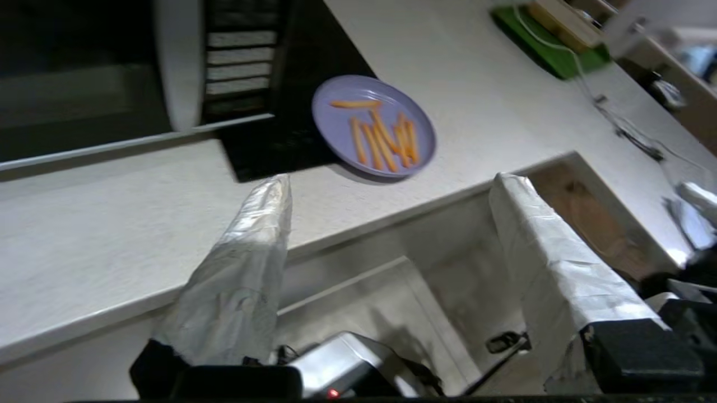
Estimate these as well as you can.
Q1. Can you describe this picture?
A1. A gripper with silvery wrapped fingers is held near a pale counter, where a purple plate of fries sits beside a dark appliance.

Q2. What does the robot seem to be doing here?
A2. Reaching for a dish of food

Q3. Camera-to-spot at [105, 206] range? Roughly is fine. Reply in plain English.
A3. Somewhere near 0.36 meters.

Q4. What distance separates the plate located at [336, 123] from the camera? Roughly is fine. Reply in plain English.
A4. I'd say 0.52 meters.

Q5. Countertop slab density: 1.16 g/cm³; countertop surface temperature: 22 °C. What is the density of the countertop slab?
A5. The countertop slab has a density of 1.16 g/cm³.

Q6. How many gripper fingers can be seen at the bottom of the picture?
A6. There are two gripper fingers.

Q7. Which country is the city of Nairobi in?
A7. Nairobi is in Kenya.

